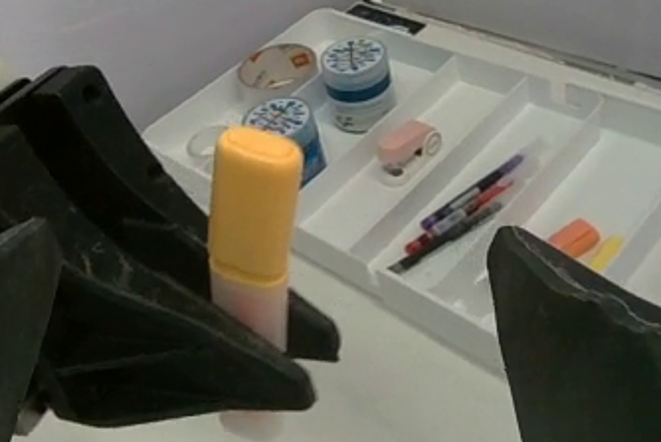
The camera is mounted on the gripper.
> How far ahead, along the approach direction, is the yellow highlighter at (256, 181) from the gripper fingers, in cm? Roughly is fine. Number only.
4
